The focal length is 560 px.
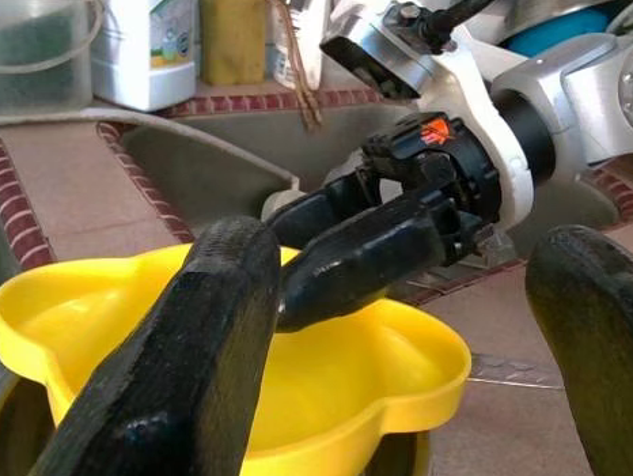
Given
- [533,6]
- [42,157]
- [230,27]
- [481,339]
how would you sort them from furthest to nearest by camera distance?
[533,6], [230,27], [42,157], [481,339]

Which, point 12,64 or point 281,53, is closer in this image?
point 12,64

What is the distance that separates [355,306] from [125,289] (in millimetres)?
85

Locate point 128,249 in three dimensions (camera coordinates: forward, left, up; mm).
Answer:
(310, 102, -6)

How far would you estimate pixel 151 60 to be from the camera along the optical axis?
1.527 feet

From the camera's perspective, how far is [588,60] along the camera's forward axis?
8.68 inches

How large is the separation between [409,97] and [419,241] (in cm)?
7.0

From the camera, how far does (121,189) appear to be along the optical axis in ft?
1.21

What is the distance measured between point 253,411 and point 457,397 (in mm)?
98

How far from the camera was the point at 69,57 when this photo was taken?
41.7cm

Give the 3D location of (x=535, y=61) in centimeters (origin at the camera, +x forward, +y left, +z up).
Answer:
(23.1, -9.7, 7.8)

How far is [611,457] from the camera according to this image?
7.4 cm

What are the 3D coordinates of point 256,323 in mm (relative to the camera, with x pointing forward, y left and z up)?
(85, 9, -13)

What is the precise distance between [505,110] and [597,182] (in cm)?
35.6

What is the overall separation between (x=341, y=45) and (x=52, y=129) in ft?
1.00

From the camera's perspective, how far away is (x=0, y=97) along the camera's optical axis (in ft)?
1.35

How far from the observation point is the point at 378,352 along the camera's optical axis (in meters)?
0.20

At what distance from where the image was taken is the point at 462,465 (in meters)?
0.21

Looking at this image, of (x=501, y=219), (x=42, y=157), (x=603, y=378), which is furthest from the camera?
(x=42, y=157)

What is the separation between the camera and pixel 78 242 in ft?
1.02

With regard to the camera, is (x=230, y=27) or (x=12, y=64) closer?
(x=12, y=64)

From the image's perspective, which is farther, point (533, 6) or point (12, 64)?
point (533, 6)

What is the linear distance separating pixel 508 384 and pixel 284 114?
40.7 cm
